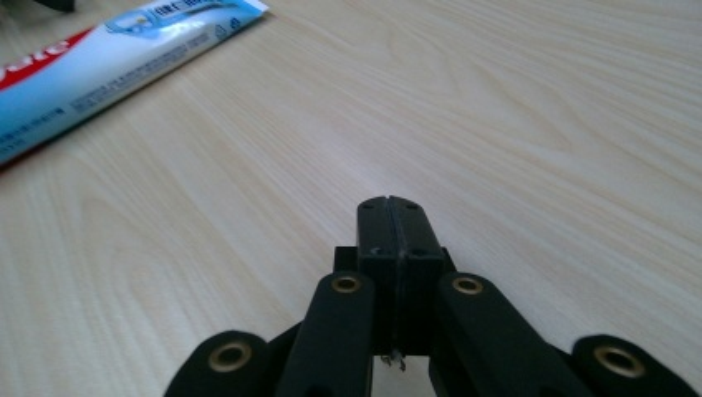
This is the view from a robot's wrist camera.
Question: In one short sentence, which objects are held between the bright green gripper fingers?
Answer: The gripper fingers are black rather than green, and they are closed with no object held between them.

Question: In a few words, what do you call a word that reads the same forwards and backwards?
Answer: A palindrome

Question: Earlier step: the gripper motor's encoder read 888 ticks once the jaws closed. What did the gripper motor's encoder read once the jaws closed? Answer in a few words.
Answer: 888 ticks

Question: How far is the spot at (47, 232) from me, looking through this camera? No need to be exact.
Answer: 16 cm.

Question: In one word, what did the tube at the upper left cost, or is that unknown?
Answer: Unknown

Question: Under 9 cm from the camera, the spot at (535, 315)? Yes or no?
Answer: No.

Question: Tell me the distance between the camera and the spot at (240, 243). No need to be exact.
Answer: 15 cm.

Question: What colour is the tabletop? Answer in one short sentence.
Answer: The tabletop is a pale beige wood colour.

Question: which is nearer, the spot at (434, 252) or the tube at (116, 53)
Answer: The spot at (434, 252).

